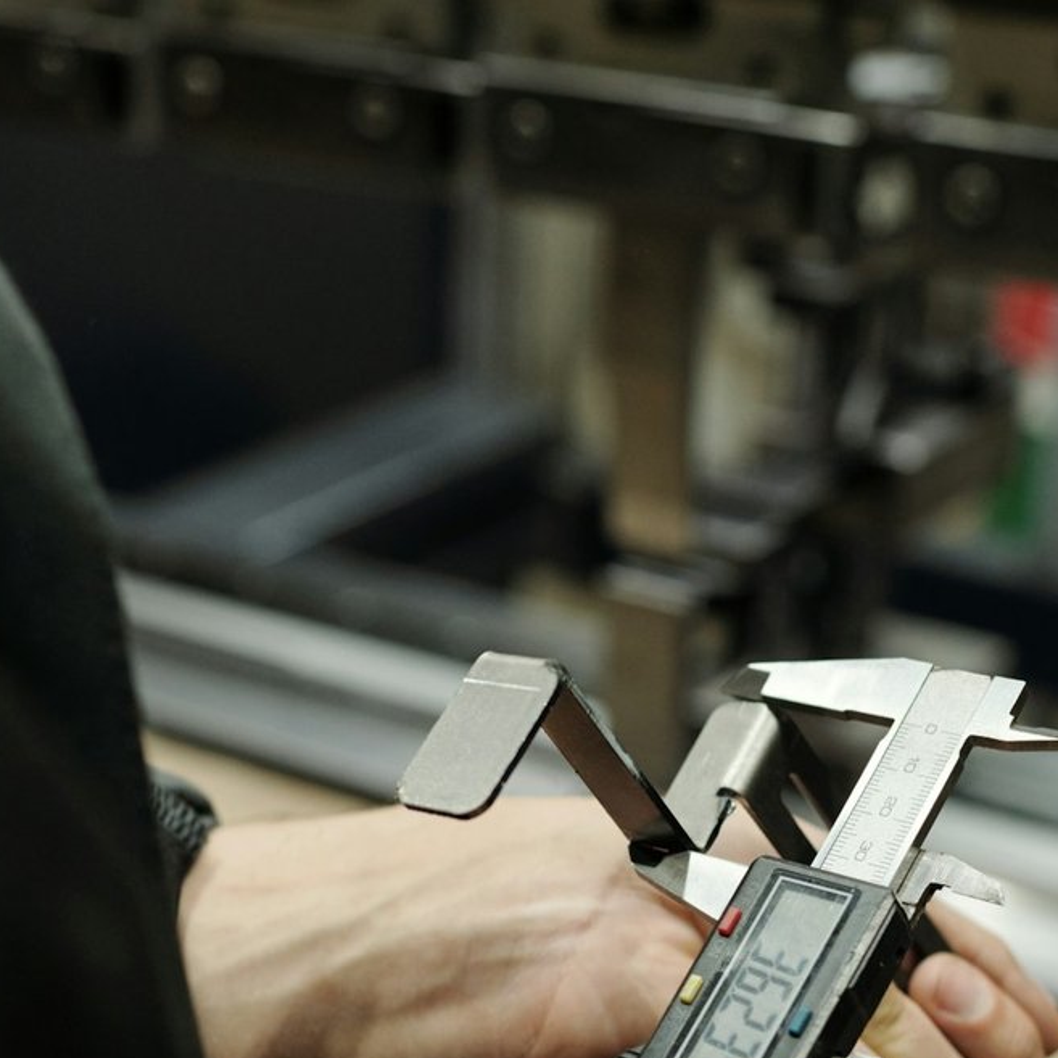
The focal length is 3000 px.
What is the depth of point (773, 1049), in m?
0.562
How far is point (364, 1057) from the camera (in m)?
0.684
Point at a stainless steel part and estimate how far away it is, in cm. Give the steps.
Location: (585, 748)
Endpoints: (445, 707), (741, 878)
Size in pixels = sqrt((741 - 445)^2 + (878 - 707)^2) = 342 px
Physical size: about 6.5 cm
Depth = focal length * physical size / size in pixels = 3000 * 6.5 / 342 = 57.0 cm
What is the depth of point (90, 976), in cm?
39.5
